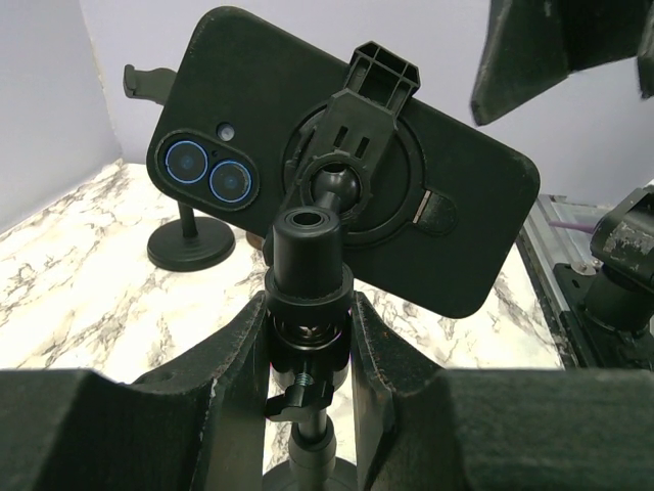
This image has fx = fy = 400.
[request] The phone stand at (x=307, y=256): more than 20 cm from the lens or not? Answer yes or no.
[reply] No.
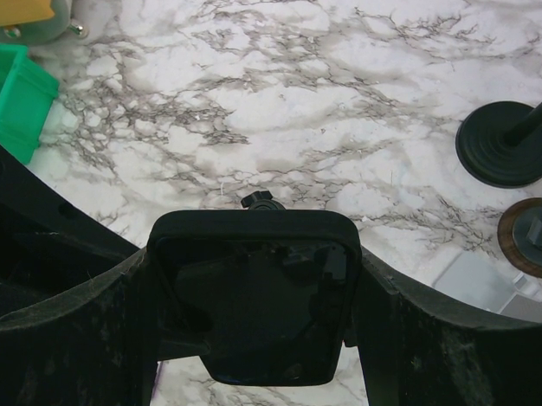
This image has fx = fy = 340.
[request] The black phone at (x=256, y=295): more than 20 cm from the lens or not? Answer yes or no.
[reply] No.
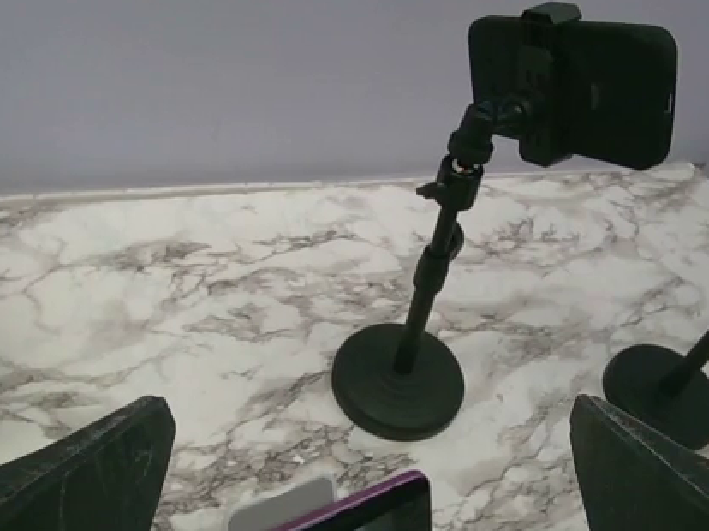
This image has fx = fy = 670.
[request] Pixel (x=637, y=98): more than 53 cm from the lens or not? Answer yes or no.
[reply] No.
